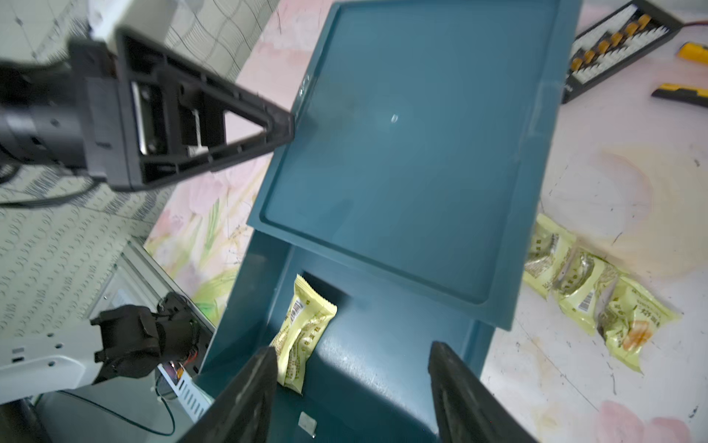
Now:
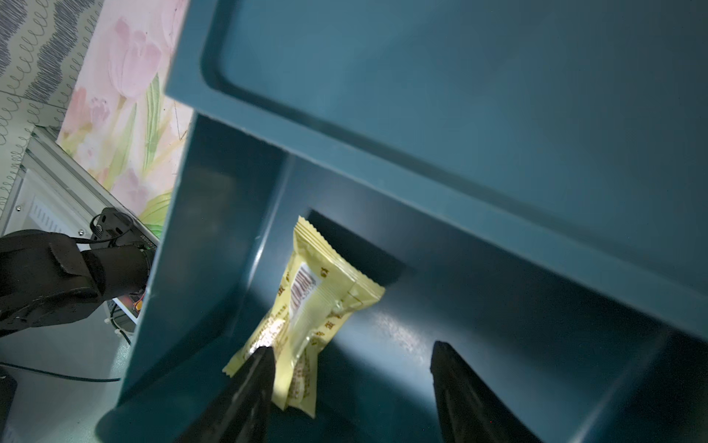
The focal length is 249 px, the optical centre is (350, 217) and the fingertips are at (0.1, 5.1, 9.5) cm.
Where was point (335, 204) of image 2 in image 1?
[315, 268]
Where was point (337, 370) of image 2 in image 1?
[315, 366]
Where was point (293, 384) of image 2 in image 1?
[289, 368]
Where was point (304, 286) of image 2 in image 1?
[297, 309]
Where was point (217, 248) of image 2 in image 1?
[253, 296]
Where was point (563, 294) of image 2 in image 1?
[427, 306]
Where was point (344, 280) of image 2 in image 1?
[318, 305]
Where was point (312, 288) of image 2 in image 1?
[301, 309]
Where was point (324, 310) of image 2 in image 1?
[306, 322]
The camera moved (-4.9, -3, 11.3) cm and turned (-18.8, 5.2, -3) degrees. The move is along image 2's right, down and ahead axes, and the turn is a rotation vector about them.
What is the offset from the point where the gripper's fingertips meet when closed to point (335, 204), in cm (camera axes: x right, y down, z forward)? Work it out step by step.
In image 1: (315, 268)
Lens distortion: small
With the camera's turn undone = (315, 268) rotated by (18.8, -5.2, 3) degrees = (291, 183)
Disparity in x = 291 - 335 = -44 px
Pixels from centre = 291 - 350 = -59 px
Depth = (focal length * move right - pixels from centre * move ahead) / disparity = (249 * (-4.9) - (-59) * 11.3) / (-44) = (-1220.1 - (-666.7)) / (-44) = -553.4 / (-44) = 12.6 cm
Right of the camera = (x - centre x) * depth / focal length = (335 - 350) * 12.6 / 249 = -0.8 cm
Down from the camera = (y - centre y) * depth / focal length = (204 - 217) * 12.6 / 249 = -0.7 cm
From the fingertips = (right, down, depth) - fingertips = (-0.8, -0.7, 12.6) - (0.1, 5.1, 9.5) = (-0.9, -5.8, 3.1) cm
Between the fingers? no
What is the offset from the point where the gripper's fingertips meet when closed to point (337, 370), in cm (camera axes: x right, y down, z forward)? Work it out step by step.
In image 1: (315, 366)
Lens distortion: small
With the camera's turn undone = (315, 366) rotated by (18.8, -5.2, 3) degrees = (292, 270)
Disparity in y = 270 - 370 = -100 px
Pixels from centre = 270 - 217 = 53 px
Depth = (focal length * move down - pixels from centre * move ahead) / disparity = (249 * (-3) - 53 * 11.3) / (-100) = (-747 - 598.9) / (-100) = -1345.9 / (-100) = 13.5 cm
Right of the camera: about -0.7 cm
Down from the camera: about 7.8 cm
From the fingertips = (right, down, depth) - fingertips = (-0.7, 7.8, 13.5) - (0.1, 5.1, 9.5) = (-0.8, 2.7, 4.0) cm
Between the fingers? no
